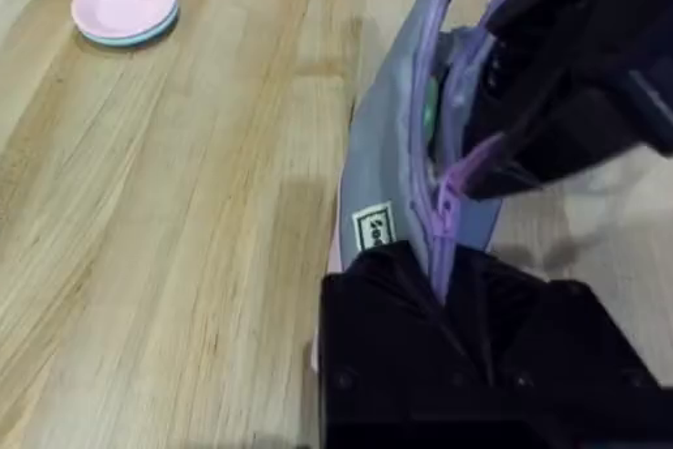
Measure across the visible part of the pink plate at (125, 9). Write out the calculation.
True size ≈ 7.6 cm
Opposite edges: (72, 9), (172, 9)
Apparent size = 172 - 72 = 100 px
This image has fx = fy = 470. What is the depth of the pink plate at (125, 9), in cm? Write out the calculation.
Distance from the camera = focal length × true size / apparent size = 470 × 7.6 / 100 = 35.7 cm
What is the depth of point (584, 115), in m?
0.129
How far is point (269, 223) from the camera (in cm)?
28.7
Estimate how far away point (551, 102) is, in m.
0.139
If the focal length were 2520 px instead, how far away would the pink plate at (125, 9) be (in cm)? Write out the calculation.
Distance from the camera = focal length × true size / apparent size = 2520 × 7.6 / 100 = 191.5 cm
